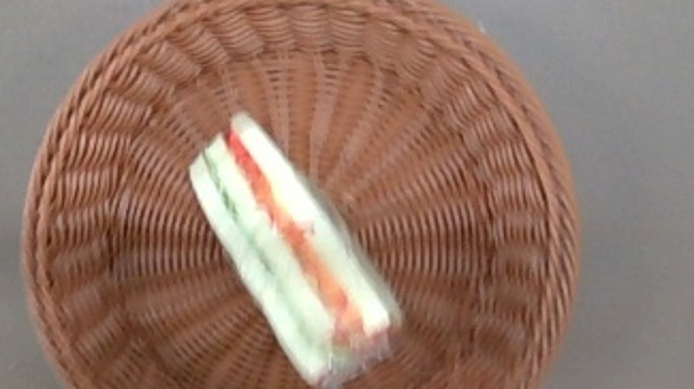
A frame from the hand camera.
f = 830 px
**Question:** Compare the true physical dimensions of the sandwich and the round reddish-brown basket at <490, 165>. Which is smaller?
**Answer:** The sandwich

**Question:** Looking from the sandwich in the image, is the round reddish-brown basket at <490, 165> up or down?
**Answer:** Up

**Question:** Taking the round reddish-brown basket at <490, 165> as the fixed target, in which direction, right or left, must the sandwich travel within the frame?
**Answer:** Right

